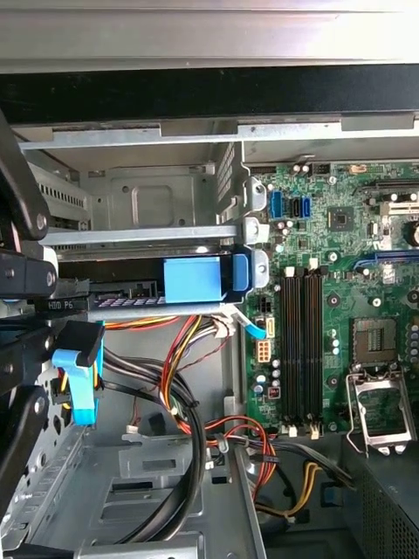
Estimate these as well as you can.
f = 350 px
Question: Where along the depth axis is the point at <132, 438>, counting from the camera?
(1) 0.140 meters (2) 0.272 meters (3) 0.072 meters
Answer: 2

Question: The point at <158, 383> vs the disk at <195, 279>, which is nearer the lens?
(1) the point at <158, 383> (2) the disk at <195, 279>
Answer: 2

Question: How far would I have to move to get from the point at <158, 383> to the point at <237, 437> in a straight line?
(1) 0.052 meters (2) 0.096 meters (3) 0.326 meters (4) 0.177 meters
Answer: 2

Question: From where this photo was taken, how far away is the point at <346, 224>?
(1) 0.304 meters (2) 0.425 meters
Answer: 1

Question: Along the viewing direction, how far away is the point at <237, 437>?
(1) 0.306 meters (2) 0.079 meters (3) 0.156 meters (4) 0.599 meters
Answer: 1

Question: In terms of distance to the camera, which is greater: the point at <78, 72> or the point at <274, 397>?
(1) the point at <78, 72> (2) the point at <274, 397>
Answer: 2

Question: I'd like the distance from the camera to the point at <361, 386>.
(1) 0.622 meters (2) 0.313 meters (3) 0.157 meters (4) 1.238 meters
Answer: 2

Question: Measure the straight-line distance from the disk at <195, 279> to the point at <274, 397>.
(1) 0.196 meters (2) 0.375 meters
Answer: 1

